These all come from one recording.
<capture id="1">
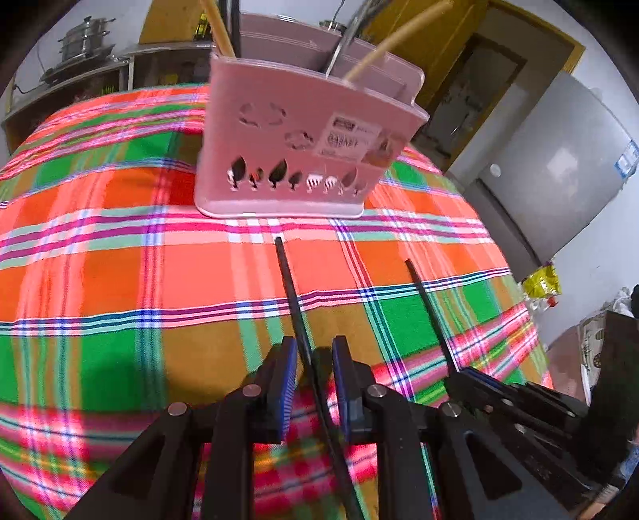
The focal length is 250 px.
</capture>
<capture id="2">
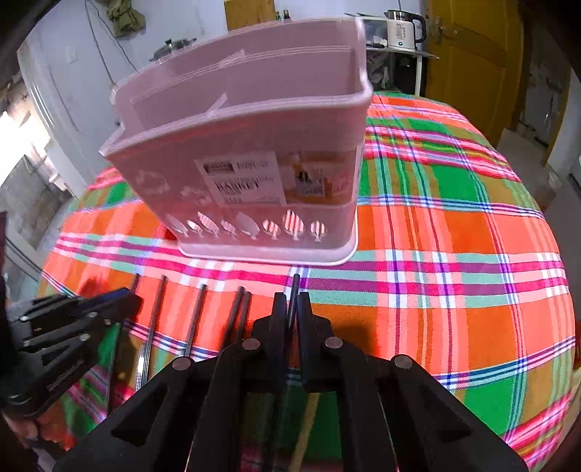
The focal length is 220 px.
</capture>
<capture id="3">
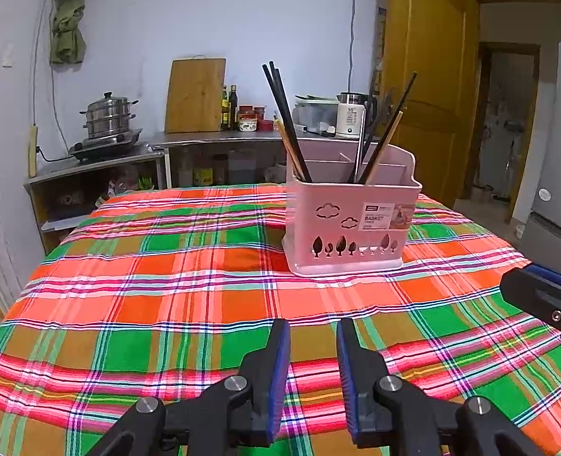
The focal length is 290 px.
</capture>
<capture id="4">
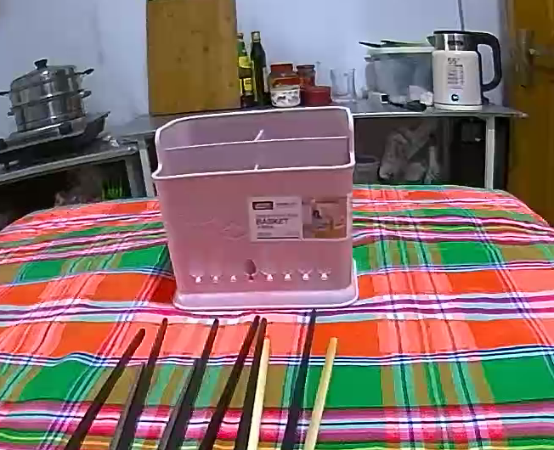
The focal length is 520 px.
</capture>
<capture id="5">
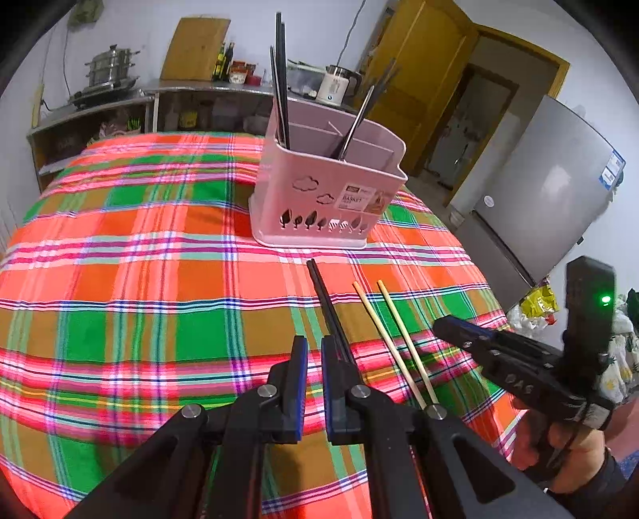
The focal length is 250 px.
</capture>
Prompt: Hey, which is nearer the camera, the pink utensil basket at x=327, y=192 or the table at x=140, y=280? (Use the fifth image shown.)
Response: the table

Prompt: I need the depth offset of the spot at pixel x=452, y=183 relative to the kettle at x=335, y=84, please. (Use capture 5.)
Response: about 90.3 in

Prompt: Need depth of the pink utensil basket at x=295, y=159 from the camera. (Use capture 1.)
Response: about 5.8 in

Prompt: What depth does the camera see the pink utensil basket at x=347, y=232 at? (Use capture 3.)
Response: about 12.7 in

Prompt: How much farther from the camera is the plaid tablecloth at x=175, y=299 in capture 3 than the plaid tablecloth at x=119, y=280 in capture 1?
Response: 6.8 in

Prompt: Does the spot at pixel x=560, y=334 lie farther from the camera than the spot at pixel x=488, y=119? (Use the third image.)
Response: nope

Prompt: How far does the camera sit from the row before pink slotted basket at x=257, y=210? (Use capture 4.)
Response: about 15.1 in

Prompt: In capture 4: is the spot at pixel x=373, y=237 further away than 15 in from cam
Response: yep

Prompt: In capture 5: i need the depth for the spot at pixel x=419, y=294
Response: about 11.4 in

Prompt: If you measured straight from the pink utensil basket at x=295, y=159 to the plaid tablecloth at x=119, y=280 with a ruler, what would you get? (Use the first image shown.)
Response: about 5.3 in

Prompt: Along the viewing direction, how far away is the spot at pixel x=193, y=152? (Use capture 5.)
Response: about 13.7 in

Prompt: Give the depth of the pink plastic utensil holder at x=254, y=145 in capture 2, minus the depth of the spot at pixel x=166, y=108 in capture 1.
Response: -4.9 in

